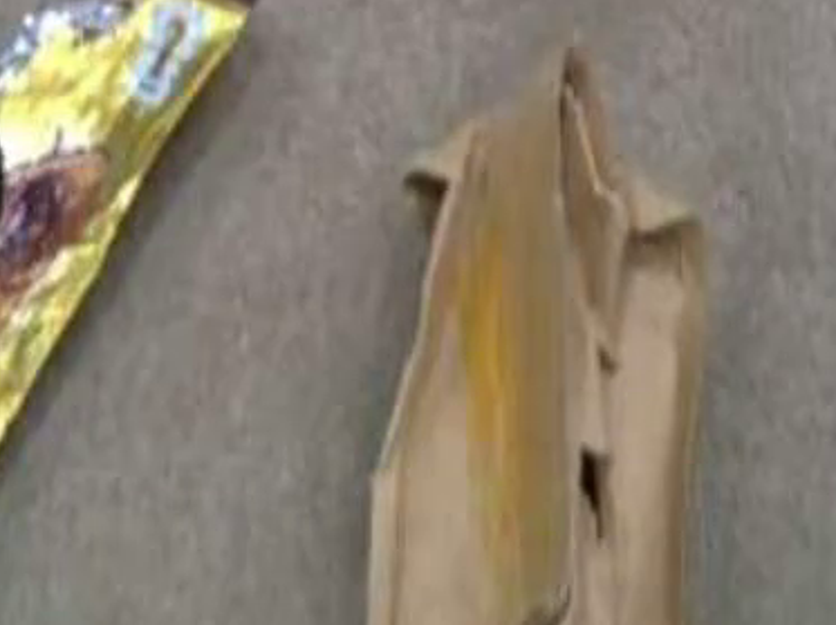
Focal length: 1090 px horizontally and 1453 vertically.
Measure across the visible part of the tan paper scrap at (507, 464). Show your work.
Real size: about 9.1 cm
Edges: (378, 463), (692, 467)
Size in pixels = sqrt((692 - 378)^2 + (467 - 463)^2) = 314 px
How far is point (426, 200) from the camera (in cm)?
31.6
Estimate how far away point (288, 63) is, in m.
0.394
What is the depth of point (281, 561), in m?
0.314
